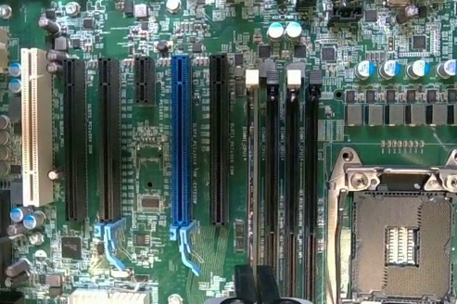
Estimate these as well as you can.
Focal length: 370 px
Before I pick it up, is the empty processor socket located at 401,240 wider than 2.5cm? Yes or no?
yes
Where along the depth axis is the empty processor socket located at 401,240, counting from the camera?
approx. 19.1cm
